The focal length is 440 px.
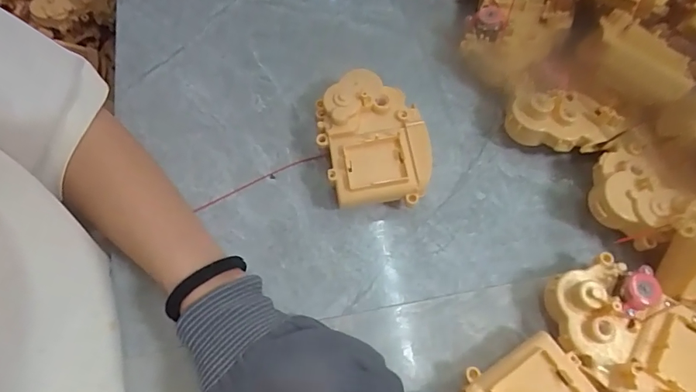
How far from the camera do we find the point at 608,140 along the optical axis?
0.30 meters

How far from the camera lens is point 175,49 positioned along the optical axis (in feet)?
1.24

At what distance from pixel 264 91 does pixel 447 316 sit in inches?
8.77

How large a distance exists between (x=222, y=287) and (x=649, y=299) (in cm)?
24.7

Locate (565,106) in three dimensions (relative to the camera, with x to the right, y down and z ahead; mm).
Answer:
(148, -61, 300)

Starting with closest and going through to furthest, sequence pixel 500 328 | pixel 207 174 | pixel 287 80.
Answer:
pixel 500 328, pixel 207 174, pixel 287 80

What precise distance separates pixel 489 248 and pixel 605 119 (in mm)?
117

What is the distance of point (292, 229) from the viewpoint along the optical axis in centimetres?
31.2

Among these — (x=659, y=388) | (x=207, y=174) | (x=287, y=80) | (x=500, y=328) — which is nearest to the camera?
(x=659, y=388)

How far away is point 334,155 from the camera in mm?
302

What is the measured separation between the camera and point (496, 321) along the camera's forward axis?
0.28 meters

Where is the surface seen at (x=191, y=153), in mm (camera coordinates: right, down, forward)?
(-121, -32, 338)

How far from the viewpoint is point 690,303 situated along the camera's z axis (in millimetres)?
261

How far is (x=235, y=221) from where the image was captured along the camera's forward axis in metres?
0.32

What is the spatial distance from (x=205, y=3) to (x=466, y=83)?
0.24 m

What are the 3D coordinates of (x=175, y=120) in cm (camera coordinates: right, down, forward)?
(-13.8, -6.0, 35.1)

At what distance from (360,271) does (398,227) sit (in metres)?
0.04

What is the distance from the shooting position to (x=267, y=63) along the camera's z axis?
0.37 m

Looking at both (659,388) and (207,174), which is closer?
(659,388)

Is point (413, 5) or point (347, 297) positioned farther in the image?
point (413, 5)

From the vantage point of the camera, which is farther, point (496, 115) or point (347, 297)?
point (496, 115)

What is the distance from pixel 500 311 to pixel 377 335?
82 mm

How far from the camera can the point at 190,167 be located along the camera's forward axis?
1.094ft
